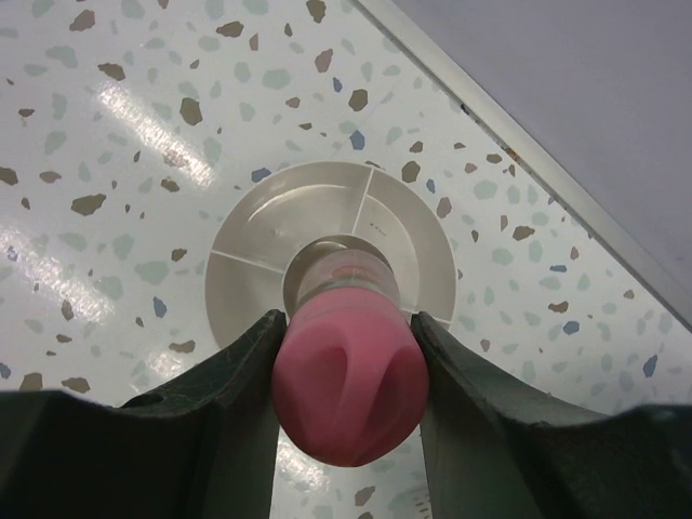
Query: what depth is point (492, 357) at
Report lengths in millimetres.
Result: Approximately 364 millimetres
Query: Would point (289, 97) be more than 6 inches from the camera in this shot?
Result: Yes
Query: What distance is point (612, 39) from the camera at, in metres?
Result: Approximately 0.282 metres
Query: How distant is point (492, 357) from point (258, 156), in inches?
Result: Approximately 10.0 inches
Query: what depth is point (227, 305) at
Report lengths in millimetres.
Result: Approximately 236 millimetres
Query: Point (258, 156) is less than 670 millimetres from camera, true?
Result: Yes
